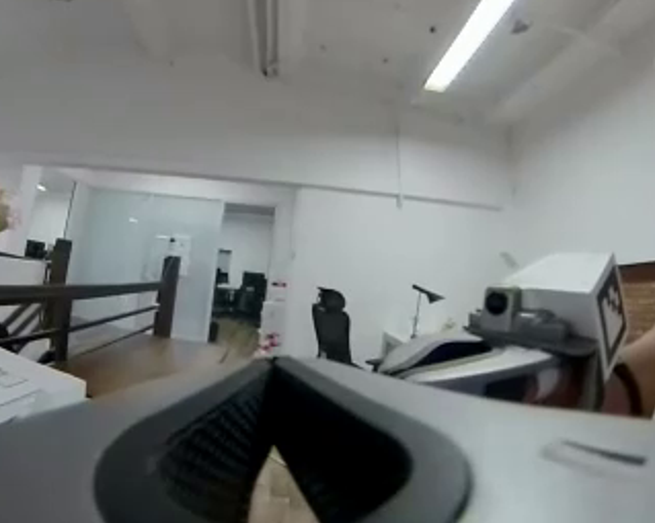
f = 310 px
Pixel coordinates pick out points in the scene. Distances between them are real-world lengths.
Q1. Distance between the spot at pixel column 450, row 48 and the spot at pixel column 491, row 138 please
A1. 6.4 feet

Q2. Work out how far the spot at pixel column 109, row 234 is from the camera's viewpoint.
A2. 14.0 feet

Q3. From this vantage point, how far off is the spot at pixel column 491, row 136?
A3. 11.6 feet

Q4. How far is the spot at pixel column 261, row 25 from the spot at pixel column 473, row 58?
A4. 6.8 feet

